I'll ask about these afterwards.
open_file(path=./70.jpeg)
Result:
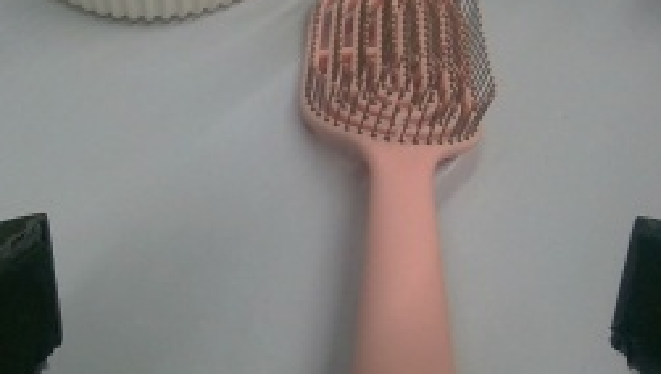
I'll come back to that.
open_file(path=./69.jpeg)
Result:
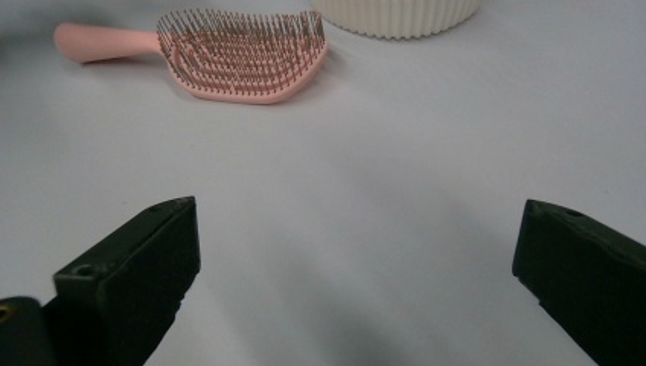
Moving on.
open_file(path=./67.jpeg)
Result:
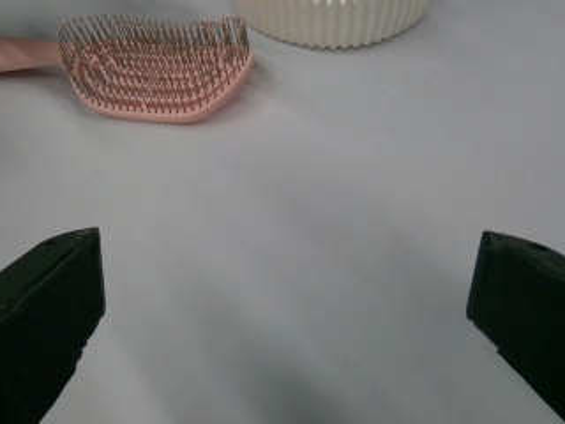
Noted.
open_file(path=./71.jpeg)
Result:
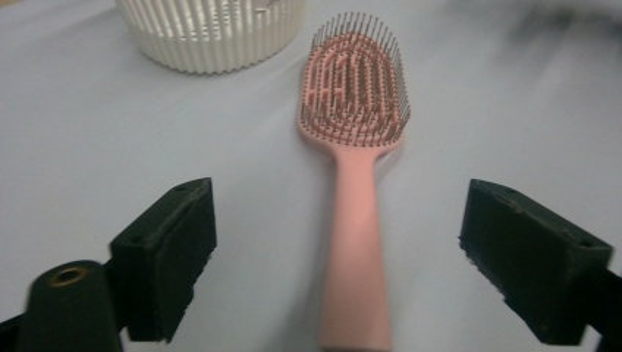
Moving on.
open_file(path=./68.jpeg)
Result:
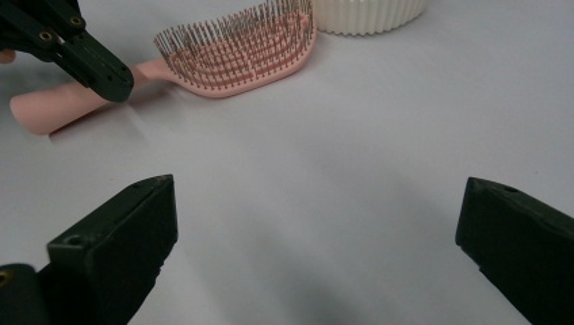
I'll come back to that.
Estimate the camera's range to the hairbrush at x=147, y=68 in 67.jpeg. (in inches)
9.1 in.
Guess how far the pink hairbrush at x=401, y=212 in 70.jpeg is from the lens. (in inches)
7.0 in.
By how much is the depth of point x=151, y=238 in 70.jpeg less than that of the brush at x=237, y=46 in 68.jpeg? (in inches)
1.7 in.
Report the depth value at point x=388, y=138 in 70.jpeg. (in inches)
7.8 in.
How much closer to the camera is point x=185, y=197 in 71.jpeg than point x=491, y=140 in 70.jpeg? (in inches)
6.0 in.
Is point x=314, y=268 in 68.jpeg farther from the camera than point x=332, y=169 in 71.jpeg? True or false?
False.
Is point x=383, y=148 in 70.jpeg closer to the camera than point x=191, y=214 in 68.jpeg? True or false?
False.
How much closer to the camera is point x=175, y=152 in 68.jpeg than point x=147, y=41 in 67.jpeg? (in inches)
1.9 in.
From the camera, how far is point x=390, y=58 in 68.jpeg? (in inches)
8.8 in.
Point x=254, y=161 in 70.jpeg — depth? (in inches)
8.4 in.
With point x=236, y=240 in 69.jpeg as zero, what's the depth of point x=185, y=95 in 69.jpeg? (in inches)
2.9 in.
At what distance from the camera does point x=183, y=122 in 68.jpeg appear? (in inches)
8.3 in.
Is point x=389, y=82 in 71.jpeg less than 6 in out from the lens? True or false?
False.
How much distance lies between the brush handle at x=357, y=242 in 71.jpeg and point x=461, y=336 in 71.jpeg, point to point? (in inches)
2.8 in.
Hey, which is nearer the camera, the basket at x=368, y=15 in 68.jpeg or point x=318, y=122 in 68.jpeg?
Point x=318, y=122 in 68.jpeg.
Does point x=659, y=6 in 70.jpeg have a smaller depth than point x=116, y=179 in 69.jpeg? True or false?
False.
